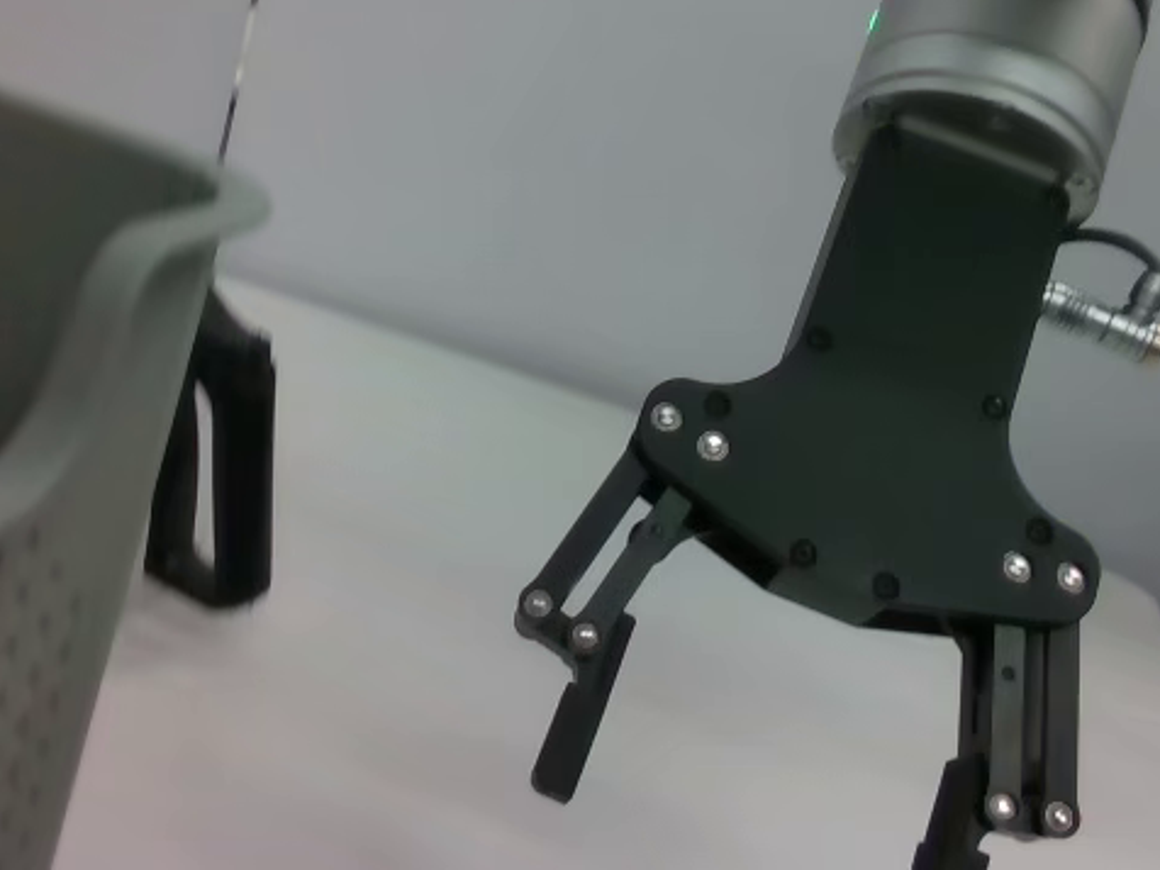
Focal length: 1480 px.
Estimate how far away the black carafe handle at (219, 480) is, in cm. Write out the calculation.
Real size ≈ 9.3 cm
Edges: (202, 604), (241, 324)
Apparent size = √((241 − 202)² + (604 − 324)²) = 283 px
Depth = focal length × real size / apparent size = 1480 × 9.3 / 283 = 48.6 cm
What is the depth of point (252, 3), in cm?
85.7
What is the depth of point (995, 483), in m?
0.279
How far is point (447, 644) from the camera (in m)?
0.532
